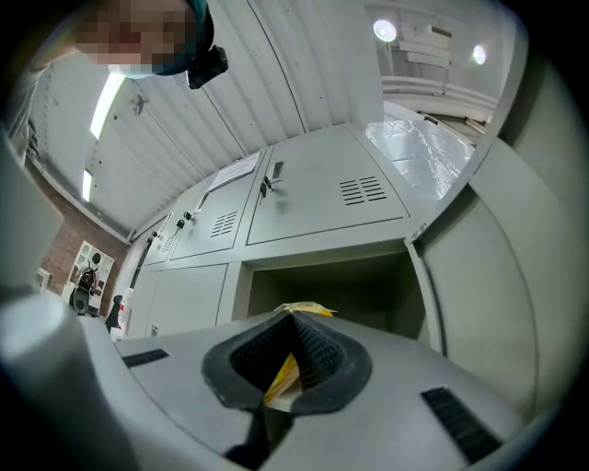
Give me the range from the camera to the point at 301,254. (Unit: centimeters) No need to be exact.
18 cm.
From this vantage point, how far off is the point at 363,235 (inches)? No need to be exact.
6 in.
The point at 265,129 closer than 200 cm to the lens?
Yes.
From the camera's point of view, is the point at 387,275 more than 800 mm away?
No.
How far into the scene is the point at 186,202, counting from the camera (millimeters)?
509 mm.
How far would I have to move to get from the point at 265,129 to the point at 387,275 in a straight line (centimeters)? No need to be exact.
146 cm.
